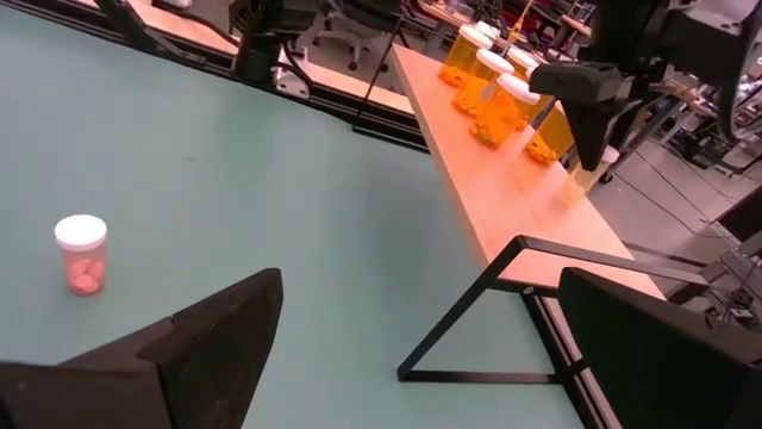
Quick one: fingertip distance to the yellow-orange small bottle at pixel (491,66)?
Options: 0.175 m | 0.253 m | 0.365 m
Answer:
0.365 m
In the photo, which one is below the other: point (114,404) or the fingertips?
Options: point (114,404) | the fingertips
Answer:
point (114,404)
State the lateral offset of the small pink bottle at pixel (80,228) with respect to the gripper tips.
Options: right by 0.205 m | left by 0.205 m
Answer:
left by 0.205 m
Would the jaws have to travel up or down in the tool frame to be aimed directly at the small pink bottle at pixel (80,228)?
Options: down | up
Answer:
down
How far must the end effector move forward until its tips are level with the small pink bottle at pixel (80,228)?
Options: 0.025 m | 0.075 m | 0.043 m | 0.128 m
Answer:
0.128 m
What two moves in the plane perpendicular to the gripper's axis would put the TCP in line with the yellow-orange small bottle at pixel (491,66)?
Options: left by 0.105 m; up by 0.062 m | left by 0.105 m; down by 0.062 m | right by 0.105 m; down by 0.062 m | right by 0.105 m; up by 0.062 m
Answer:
right by 0.105 m; up by 0.062 m
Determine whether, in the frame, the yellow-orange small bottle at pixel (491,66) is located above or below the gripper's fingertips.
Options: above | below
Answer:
above
